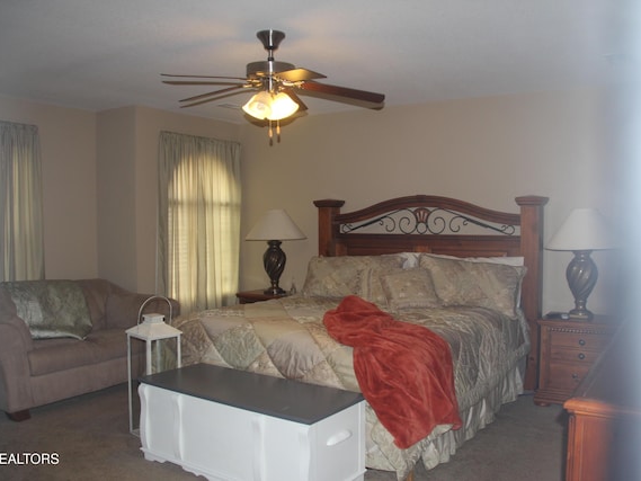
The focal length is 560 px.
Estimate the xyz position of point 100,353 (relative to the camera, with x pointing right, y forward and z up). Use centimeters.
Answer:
(-174, 446, -89)

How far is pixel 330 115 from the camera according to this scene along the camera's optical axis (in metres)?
5.82

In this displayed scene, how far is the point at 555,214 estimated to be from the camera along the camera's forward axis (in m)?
4.67

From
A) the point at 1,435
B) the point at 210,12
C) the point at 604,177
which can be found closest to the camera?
the point at 210,12

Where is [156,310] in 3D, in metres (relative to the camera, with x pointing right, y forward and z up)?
(-1.45, 4.94, -0.61)

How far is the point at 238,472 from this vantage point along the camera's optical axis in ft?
9.41

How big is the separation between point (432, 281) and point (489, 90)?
1691 millimetres

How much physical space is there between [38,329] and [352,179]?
314 centimetres

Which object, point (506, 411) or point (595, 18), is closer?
point (595, 18)

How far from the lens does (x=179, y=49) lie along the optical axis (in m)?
3.68

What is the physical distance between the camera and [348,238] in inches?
223

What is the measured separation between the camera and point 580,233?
163 inches

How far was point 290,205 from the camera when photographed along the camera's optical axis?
616cm

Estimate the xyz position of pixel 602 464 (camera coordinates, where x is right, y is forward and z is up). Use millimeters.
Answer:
(820, 1643, -653)

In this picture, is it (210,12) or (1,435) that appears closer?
(210,12)

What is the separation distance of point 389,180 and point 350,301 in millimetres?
1974

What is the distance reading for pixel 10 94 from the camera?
4.94 metres

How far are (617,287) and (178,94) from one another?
13.1ft

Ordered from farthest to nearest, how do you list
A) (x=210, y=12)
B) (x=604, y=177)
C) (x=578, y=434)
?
1. (x=604, y=177)
2. (x=210, y=12)
3. (x=578, y=434)

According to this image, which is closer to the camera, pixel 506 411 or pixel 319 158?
pixel 506 411

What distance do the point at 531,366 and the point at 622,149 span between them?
185cm

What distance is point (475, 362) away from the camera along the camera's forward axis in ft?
11.7

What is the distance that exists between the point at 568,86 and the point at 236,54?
8.71ft
